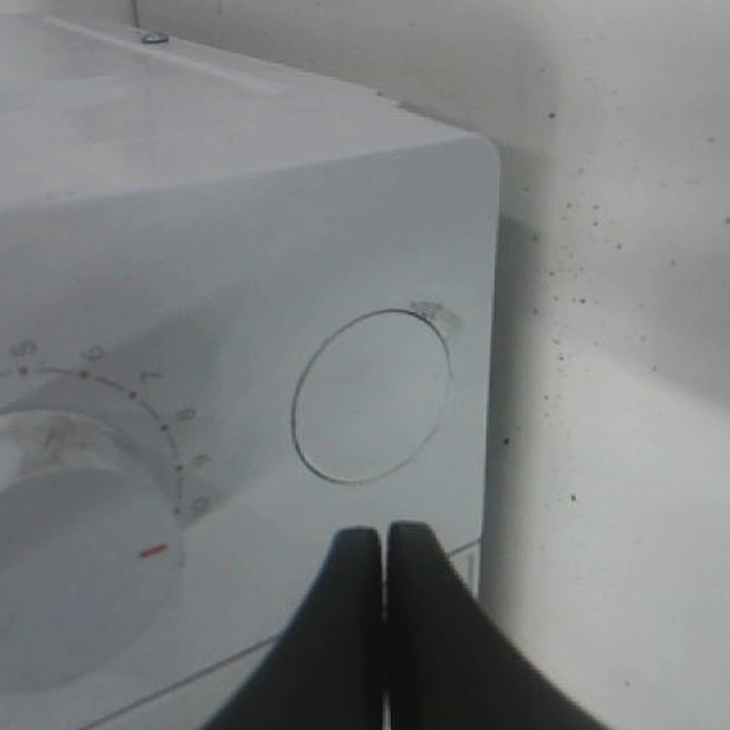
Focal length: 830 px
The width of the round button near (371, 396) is 3.3 centimeters.
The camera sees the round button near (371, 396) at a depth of 14.6 centimeters.
